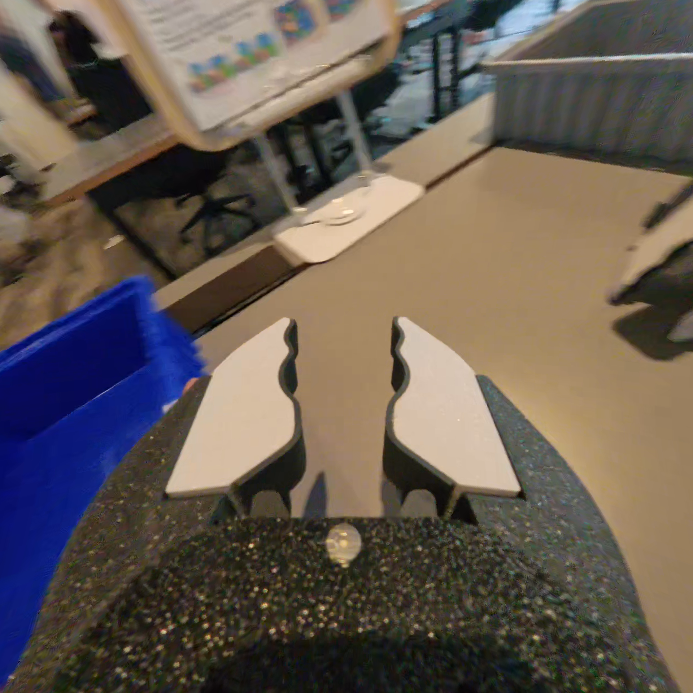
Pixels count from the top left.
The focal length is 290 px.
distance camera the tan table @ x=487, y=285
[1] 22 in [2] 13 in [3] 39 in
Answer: 2
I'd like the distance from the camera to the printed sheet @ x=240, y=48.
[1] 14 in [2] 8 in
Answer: 1
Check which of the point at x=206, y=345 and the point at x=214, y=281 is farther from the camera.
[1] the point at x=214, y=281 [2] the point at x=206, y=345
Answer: 1
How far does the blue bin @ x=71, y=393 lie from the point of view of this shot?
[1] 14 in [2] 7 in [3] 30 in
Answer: 1
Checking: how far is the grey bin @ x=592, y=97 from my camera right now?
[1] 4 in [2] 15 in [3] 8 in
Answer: 2
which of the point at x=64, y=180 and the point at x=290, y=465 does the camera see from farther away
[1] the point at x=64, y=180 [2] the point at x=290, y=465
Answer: 1
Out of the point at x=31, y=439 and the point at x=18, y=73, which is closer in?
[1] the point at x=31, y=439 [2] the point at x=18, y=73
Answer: 1
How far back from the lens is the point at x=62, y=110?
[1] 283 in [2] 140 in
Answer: 2
